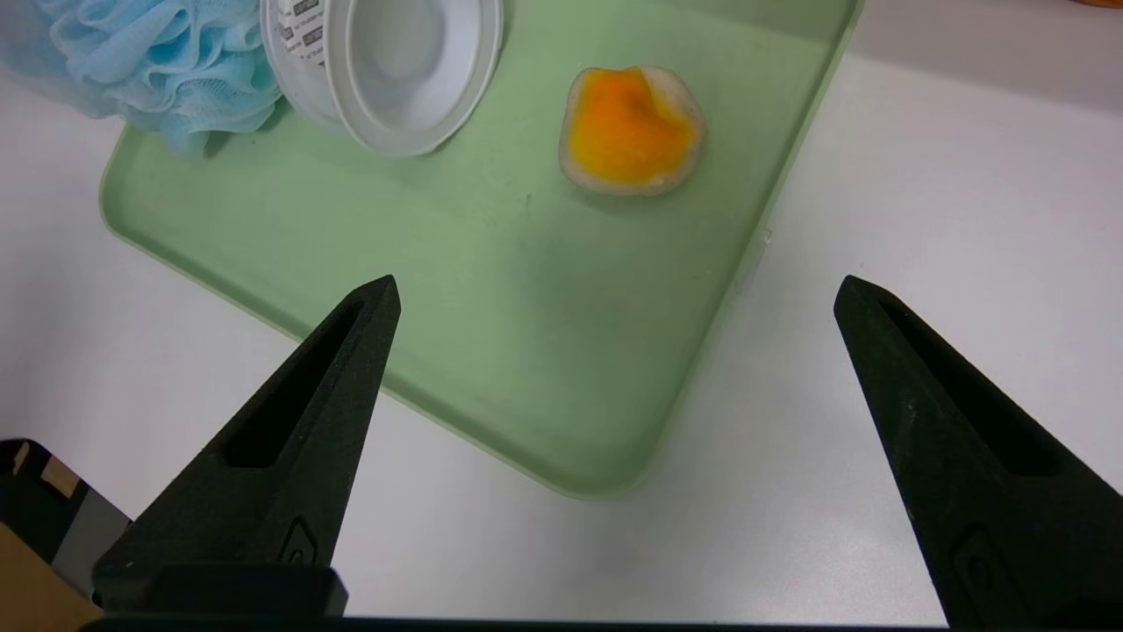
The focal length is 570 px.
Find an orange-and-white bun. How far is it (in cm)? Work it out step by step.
Location: (633, 130)
Edge pixels: (565, 119), (701, 142)
Size in pixels = √((701 - 565)² + (142 - 119)²) = 138 px
Actual size ≈ 5.8 cm
Depth = focal length × actual size / size in pixels = 570 × 5.8 / 138 = 24.0 cm
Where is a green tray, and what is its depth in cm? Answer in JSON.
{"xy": [567, 282], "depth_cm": 26.7}
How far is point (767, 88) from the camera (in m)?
0.254
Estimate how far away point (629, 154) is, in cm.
22.9
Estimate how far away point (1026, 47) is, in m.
0.229
